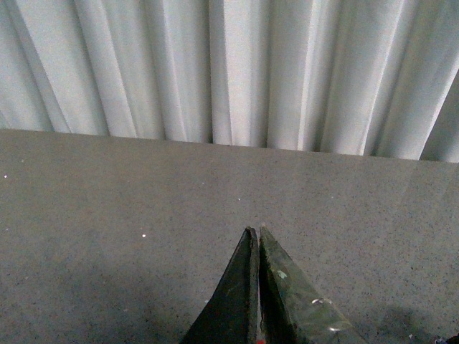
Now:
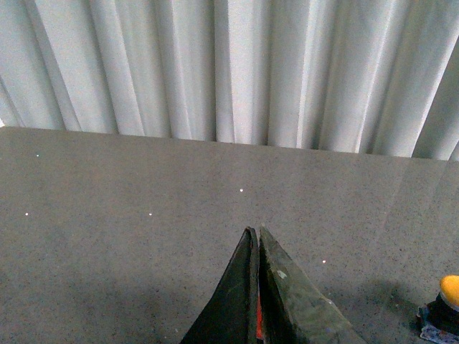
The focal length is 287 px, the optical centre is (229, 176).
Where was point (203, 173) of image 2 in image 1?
[198, 180]
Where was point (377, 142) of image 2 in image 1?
[383, 144]
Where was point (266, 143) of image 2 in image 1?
[265, 145]
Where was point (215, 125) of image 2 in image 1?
[211, 126]
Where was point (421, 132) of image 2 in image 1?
[430, 133]
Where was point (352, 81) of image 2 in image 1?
[358, 80]
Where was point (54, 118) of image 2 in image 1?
[41, 120]
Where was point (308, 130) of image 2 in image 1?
[309, 131]
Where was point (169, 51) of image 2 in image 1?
[161, 49]
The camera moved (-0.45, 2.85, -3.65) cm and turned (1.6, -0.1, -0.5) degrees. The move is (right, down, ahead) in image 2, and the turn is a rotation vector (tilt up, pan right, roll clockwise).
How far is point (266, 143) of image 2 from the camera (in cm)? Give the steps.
Same point in image 1: (265, 145)
Lens distortion: small
With the camera's turn undone = (265, 145) rotated by (-1.6, 0.1, 0.5) degrees = (266, 153)
Disparity in y = 153 - 143 = 10 px
Pixels from centre = 153 - 176 = -23 px
Depth = (focal length * move down - pixels from centre * move ahead) / disparity = (287 * 2.85 - (-23) * (-3.65)) / 10 = (817.95 - 83.95) / 10 = 734 / 10 = 73.4 cm
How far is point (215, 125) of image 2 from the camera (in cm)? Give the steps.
Same point in image 1: (211, 126)
Lens distortion: small
With the camera's turn undone = (211, 126) rotated by (-1.6, 0.1, 0.5) degrees = (212, 134)
Disparity in y = 134 - 125 = 9 px, too small to triangulate
Depth: about 71.5 cm
